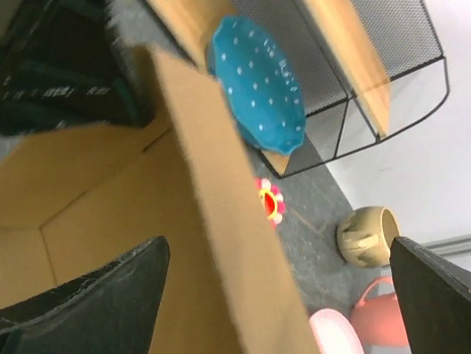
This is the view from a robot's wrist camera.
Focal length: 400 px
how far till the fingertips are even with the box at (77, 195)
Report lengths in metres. 0.066 metres
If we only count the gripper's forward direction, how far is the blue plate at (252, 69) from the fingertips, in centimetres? 39.9 centimetres
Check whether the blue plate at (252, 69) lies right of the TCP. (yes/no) No
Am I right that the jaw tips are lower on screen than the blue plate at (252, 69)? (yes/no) Yes
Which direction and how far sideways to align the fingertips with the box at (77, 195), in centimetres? 11.8 centimetres left
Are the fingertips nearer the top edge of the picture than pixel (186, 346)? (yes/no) Yes
